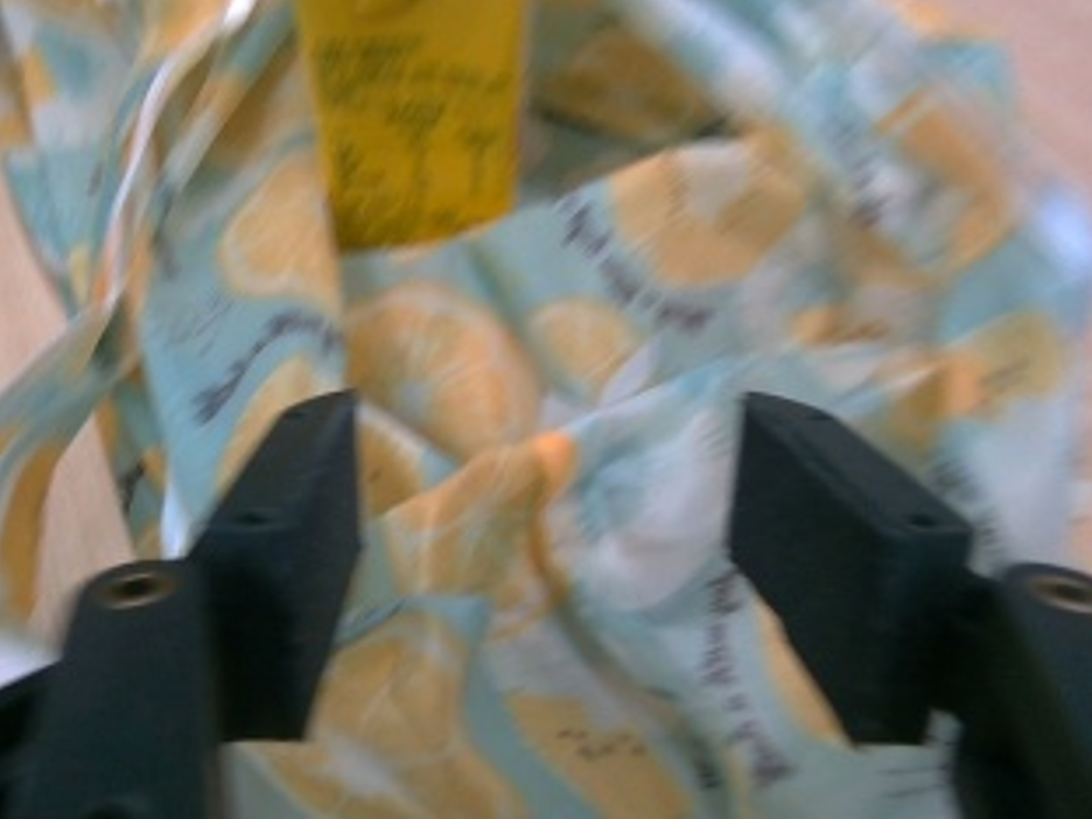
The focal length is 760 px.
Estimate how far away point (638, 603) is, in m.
0.139
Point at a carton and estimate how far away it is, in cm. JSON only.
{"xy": [418, 99], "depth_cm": 14.8}
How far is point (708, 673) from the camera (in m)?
0.124
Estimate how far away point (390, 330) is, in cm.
17.5
